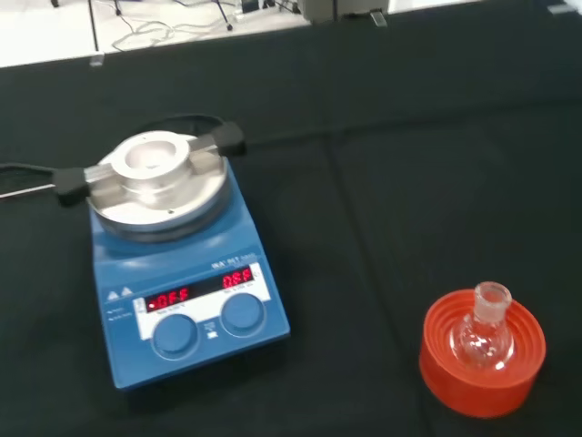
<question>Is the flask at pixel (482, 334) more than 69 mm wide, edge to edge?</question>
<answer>no</answer>
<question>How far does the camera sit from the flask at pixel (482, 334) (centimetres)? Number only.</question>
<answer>44.2</answer>
